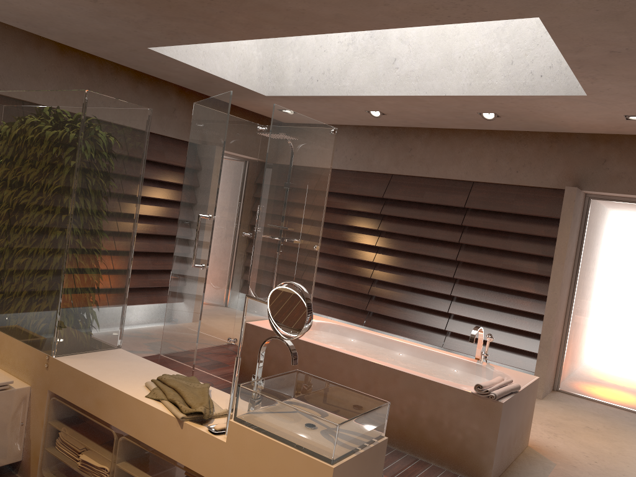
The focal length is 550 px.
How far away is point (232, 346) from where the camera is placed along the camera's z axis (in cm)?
543

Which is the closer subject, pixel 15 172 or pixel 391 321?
pixel 15 172

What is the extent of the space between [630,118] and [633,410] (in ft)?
9.03

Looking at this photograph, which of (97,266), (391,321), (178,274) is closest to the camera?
(97,266)

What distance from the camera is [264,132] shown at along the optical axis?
4922 mm

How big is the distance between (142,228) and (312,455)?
14.7 feet

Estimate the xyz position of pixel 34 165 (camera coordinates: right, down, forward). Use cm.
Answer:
(-135, -35, 263)

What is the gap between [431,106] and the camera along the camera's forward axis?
4.87m

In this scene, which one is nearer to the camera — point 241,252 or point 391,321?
point 241,252

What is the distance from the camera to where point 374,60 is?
479 cm

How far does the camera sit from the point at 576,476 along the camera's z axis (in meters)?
3.51

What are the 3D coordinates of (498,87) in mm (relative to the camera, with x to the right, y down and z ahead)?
(1367, -1146, 4174)

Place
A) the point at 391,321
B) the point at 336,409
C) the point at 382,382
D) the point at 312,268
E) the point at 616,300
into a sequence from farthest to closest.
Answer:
the point at 391,321, the point at 616,300, the point at 312,268, the point at 382,382, the point at 336,409

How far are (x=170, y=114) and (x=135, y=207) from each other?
11.3 ft

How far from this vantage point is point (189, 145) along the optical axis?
4.70 meters

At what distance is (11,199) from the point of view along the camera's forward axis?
274cm

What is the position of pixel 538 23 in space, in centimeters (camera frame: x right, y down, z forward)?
(161, -157, 403)

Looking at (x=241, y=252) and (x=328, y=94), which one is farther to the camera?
(x=241, y=252)

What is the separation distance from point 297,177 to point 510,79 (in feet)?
5.94

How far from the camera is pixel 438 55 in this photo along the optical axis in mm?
4462

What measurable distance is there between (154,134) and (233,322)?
2.16m

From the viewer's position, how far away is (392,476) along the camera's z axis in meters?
3.13

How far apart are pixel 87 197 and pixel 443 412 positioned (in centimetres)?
236
